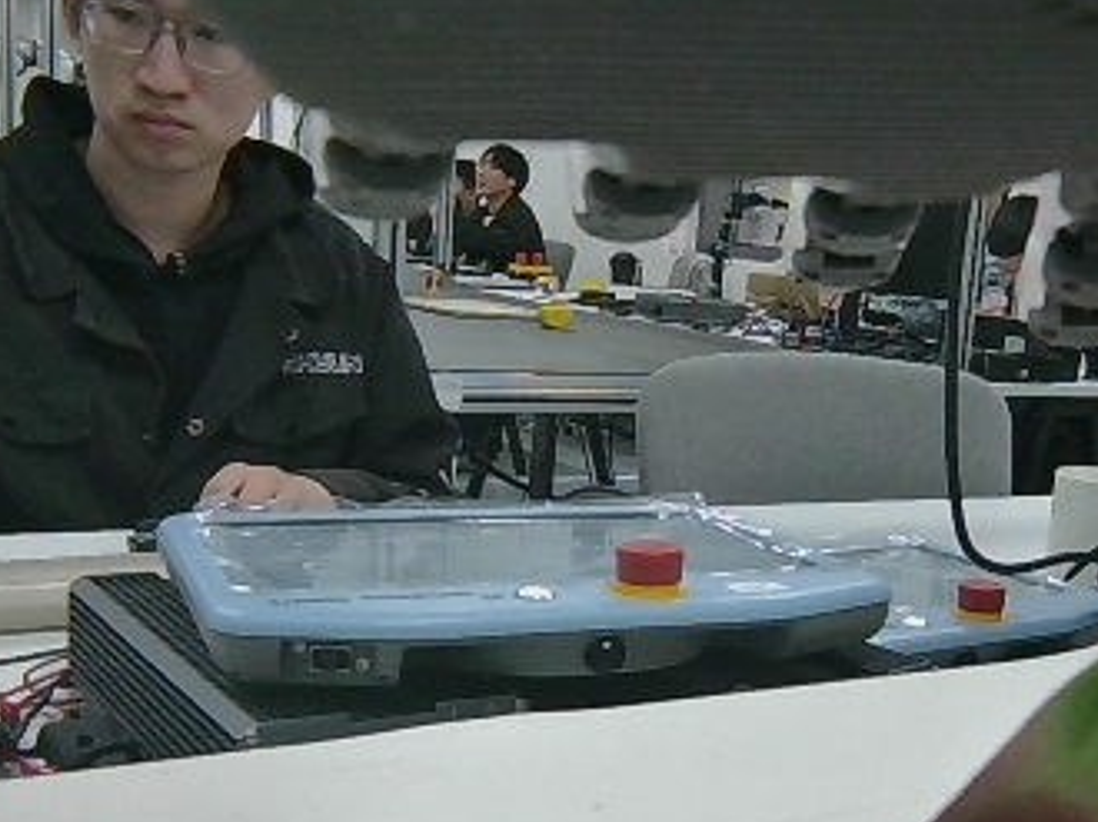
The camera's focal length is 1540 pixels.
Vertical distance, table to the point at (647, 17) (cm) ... 19.0
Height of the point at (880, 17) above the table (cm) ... 19.1
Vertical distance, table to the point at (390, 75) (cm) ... 18.5
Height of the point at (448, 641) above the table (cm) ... 0.0
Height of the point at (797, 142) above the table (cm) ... 18.4
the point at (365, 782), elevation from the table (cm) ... 0.0
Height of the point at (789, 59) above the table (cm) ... 18.9
